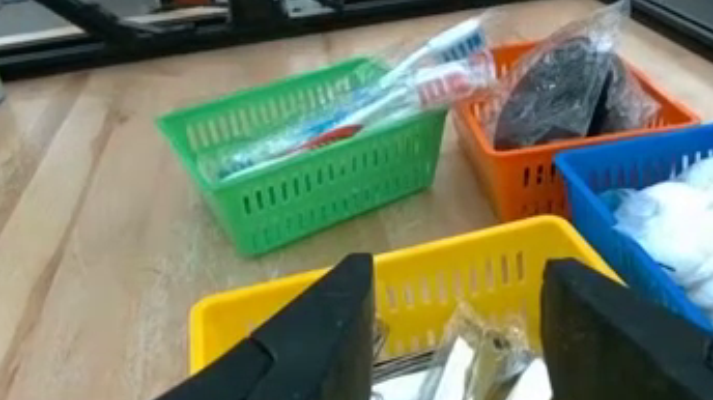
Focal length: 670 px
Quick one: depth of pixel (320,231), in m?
0.40
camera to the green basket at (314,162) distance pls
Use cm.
37
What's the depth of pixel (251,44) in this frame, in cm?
71
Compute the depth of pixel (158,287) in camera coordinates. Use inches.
15
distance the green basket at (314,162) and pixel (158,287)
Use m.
0.11
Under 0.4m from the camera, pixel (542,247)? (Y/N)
Y
